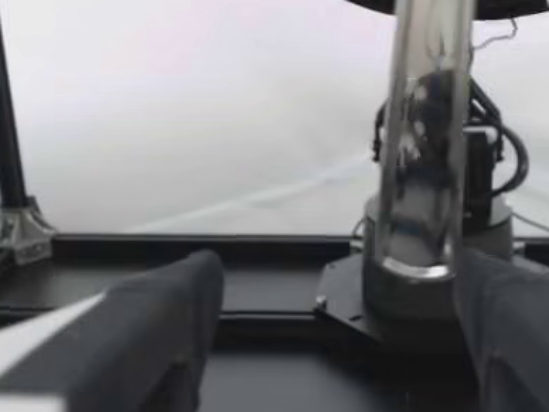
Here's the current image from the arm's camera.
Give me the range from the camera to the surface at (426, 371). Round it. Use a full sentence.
From where the picture was taken, the surface at (426, 371) is about 0.67 m away.

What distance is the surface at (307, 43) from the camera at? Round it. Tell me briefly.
The surface at (307, 43) sits 0.95 m from the camera.

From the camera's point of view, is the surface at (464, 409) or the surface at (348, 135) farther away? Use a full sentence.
Of the surface at (348, 135) and the surface at (464, 409), the one farther from the camera is the surface at (348, 135).

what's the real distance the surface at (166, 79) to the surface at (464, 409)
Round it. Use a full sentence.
The distance from the surface at (166, 79) to the surface at (464, 409) is 0.50 m.

